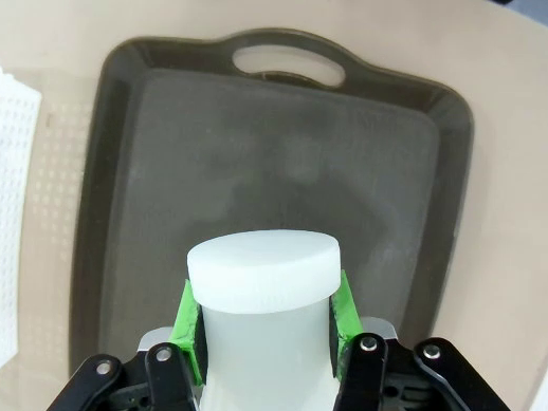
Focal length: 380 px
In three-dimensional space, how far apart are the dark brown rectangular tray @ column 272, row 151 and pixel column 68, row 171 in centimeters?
18.2 centimeters
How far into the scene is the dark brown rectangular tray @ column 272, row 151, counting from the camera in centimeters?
28.9 centimeters
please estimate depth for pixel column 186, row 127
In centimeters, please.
29.2 centimeters
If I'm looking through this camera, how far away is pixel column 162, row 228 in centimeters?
29.8 centimeters
